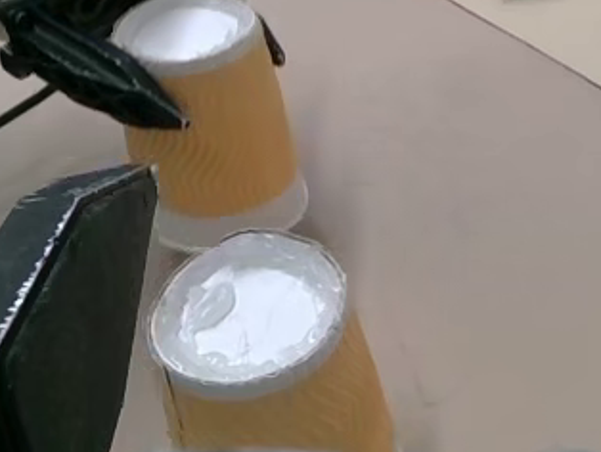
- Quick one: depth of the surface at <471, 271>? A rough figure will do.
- Roughly 32 cm.
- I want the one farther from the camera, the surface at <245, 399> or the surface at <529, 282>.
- The surface at <529, 282>.
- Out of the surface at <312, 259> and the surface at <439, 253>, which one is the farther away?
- The surface at <439, 253>.
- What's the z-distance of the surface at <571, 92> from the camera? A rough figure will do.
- Roughly 41 cm.
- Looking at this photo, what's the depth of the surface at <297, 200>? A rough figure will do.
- Roughly 33 cm.
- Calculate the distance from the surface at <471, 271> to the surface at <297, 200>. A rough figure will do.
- Roughly 8 cm.
